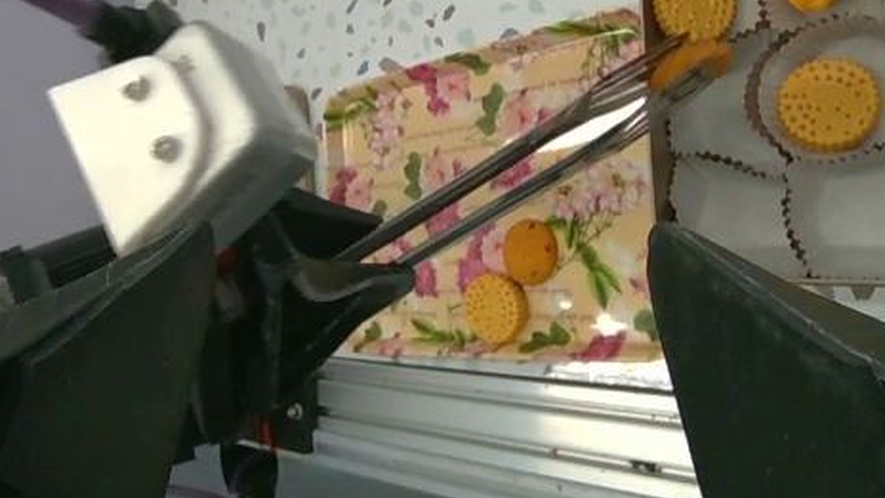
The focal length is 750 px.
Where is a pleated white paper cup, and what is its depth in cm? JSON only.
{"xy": [872, 216], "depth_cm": 35.9}
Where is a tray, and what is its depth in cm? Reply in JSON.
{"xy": [407, 128], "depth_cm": 58.5}
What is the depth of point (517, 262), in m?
0.50
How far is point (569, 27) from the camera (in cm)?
48.4
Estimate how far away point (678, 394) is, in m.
0.13
